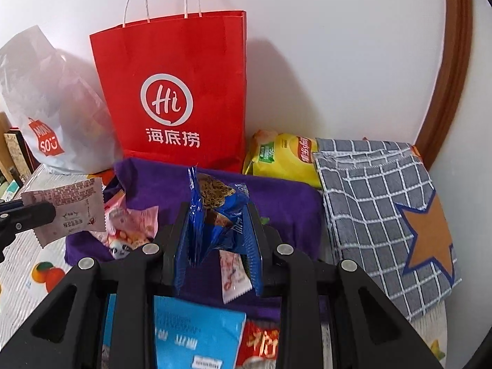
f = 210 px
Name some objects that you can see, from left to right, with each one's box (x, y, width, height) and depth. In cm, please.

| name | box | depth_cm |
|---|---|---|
| pink candy wrapper | [21, 178, 85, 70] | 16.2 |
| purple cloth | [65, 158, 257, 163] | 31.1 |
| pink candy wrapper | [93, 191, 65, 68] | 26.0 |
| pink candy wrapper | [219, 250, 33, 54] | 19.9 |
| yellow chip bag | [243, 130, 78, 59] | 36.4 |
| gray checkered cloth | [314, 139, 138, 181] | 31.3 |

